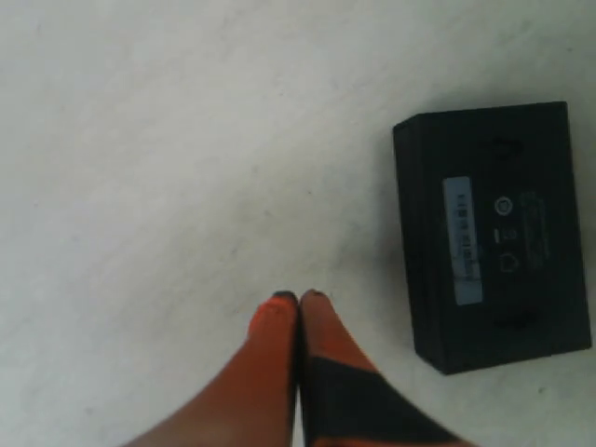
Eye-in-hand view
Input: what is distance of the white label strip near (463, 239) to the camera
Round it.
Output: Seen from the camera, the white label strip near (463, 239) lies at a depth of 14 cm.
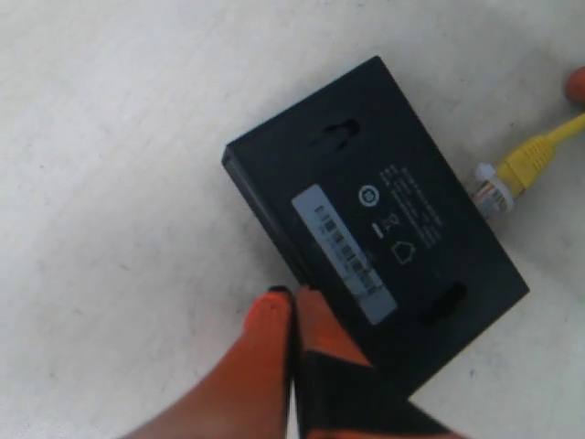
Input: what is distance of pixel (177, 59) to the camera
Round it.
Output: Seen from the camera, pixel (177, 59) lies at a depth of 14 cm.
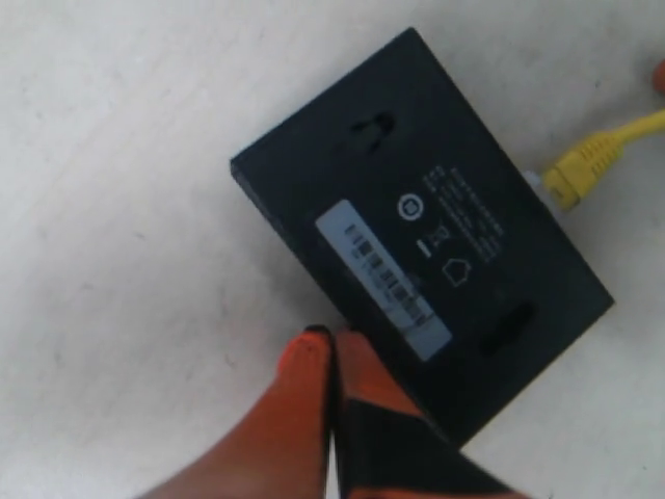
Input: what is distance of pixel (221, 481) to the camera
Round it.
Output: Seen from the camera, pixel (221, 481) lies at a depth of 6 cm.
